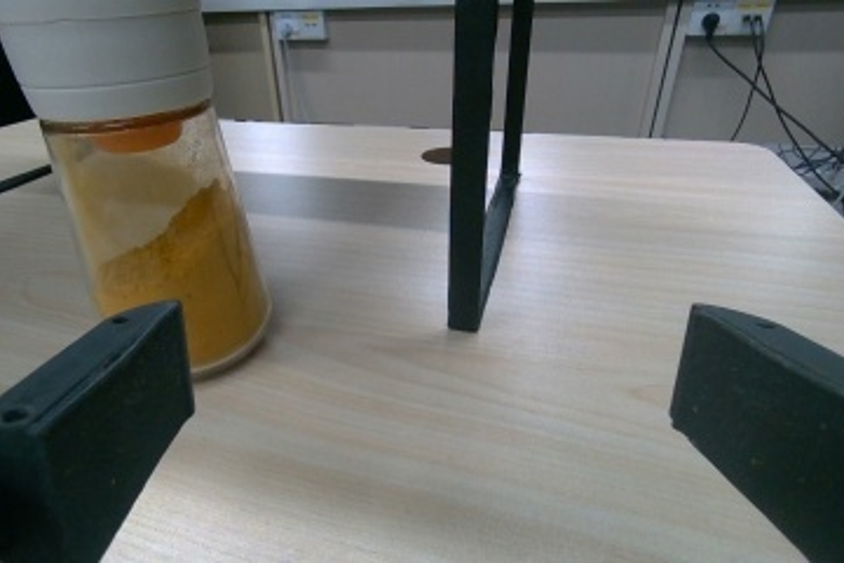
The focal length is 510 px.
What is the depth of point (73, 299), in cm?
16.3
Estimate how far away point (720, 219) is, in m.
0.20
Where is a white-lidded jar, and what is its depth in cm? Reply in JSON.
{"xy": [106, 57], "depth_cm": 8.6}
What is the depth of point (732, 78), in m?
0.99
